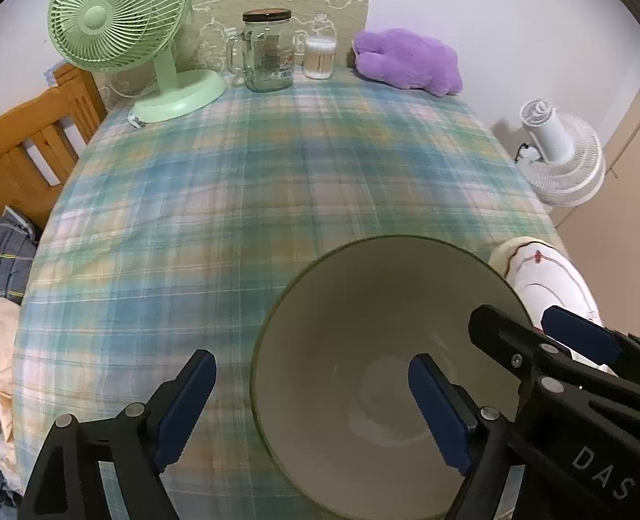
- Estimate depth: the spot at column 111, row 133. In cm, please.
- 32.2 cm
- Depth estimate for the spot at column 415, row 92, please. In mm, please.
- 437 mm
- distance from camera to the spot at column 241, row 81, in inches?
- 15.9 in
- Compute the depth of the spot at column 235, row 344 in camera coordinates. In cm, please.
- 19.0 cm
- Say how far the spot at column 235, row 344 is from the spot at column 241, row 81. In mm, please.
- 441 mm
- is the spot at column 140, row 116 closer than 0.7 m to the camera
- yes
